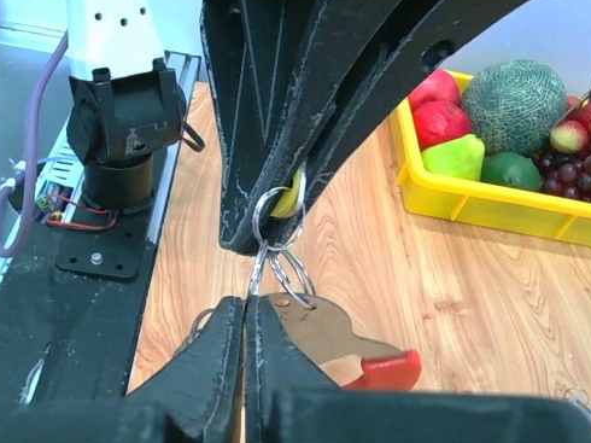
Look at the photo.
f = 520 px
### By how much, and which way, is the yellow tag near column 286, row 207 off to the side of the gripper (cm)? Round it. Format: JSON Use signs: + is left.
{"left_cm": -2}

